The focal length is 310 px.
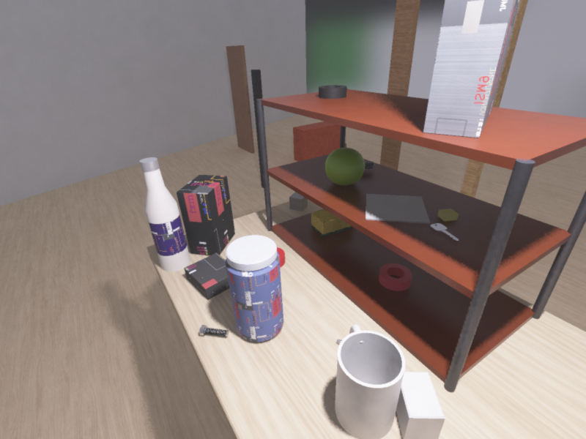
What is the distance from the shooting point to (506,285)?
1.516m

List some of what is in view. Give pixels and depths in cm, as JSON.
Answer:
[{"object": "cube", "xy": [297, 202], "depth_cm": 85.9}, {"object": "mug", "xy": [369, 366], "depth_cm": 40.1}, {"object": "key", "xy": [443, 230], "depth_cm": 44.9}, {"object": "block", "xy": [419, 407], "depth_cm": 34.2}]

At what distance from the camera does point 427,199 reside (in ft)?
1.787

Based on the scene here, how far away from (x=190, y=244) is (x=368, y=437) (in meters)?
0.496

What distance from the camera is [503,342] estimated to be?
1.546ft

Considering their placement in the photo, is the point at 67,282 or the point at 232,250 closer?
the point at 232,250

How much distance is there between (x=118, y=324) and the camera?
1.386 m

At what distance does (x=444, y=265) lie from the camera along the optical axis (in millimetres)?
383

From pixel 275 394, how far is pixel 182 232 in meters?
0.367

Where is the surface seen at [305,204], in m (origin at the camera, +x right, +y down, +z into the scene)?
(0.034, -0.042, 0.877)

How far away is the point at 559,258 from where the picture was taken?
453mm

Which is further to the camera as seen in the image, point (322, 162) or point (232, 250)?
point (322, 162)

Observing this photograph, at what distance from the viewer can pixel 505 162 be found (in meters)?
0.276

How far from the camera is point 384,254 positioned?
66.1 cm

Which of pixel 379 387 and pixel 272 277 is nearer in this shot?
pixel 379 387

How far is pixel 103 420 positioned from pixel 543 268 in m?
2.044

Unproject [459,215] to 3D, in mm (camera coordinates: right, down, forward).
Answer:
(261, -6, 491)

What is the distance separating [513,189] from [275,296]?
0.316 meters
